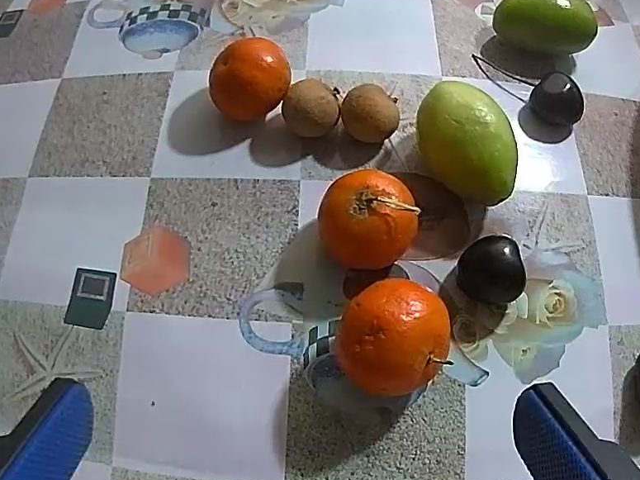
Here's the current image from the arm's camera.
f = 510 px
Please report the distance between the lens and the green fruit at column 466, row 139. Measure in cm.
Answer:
Approx. 18.2 cm.
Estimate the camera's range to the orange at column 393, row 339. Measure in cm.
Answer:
Approx. 15.0 cm.
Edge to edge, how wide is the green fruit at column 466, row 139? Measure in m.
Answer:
Approx. 0.049 m.
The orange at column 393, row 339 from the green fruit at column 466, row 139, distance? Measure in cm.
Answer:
Approx. 8.2 cm.
